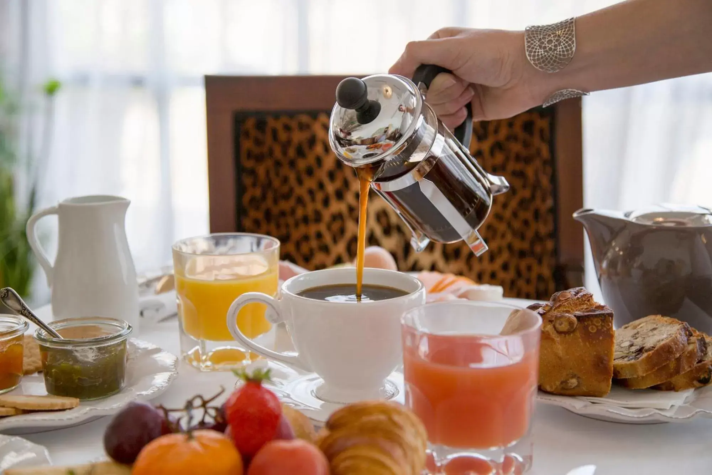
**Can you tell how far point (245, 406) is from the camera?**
57.9 cm.

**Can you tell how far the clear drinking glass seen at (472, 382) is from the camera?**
63.2 cm.

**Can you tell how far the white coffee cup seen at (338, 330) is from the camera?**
72.5 cm.

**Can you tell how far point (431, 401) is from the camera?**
63.9 cm.

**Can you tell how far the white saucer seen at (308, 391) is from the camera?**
75.0 cm.

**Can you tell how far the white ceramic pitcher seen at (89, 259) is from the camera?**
86.7 cm.

